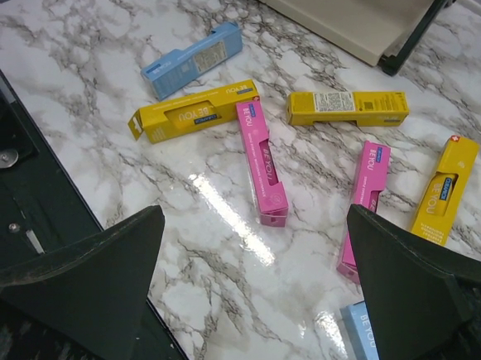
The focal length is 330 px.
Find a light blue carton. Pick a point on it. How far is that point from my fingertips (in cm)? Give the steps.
Where the fingertips would meet: pixel (253, 212), depth: about 14.9 cm
Light blue carton: pixel (177, 68), depth: about 46.4 cm
Ahead = object depth - fingertip depth = 46.4 - 14.9 = 31.5 cm
Right of the fingertips: about -12.2 cm
Down from the fingertips: about -16.5 cm
Total distance = sqrt(ahead^2 + right^2 + down^2) = sqrt(31.5^2 + (-12.2)^2 + (-16.5)^2) = 37.6 cm
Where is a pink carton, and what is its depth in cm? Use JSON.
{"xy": [273, 205], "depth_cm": 36.6}
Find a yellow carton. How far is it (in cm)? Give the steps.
Location: (175, 117)
Edge pixels: (130, 130), (258, 94)
Size in the image = sqrt((258 - 130)^2 + (130 - 94)^2) = 133 px
Actual size: about 17.6 cm
Depth = focal length * actual size / size in the image = 330 * 17.6 / 133 = 43.7 cm
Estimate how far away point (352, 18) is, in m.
0.532
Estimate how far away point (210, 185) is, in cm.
41.8
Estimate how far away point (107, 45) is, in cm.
53.5
